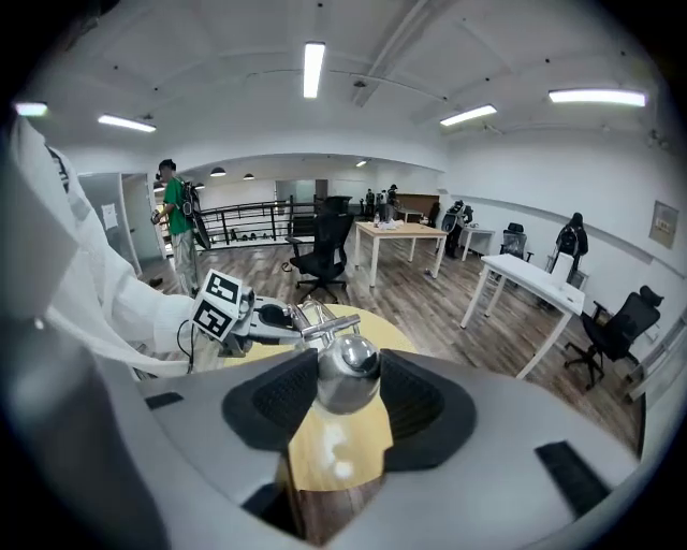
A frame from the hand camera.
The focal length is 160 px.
Point (354, 140) — depth (centimeters)? Roughly is fine. Write numbers in words. Three hundred twenty-nine centimetres
Of point (312, 268) and point (360, 263), which one is farther from the camera? Point (360, 263)
What's the distance from my viewpoint to point (252, 271) (centimeters)? Roughly is fine. Write numbers in words. Two hundred fifty-nine centimetres
For this image, determine the depth of point (279, 275). (Unit: centimeters) Roughly is fine. Write numbers in words. Two hundred fifty centimetres
What depth would a depth sensor at the camera report for point (455, 221) (centimeters)? Roughly is fine. Write numbers in words. Two hundred ninety-six centimetres
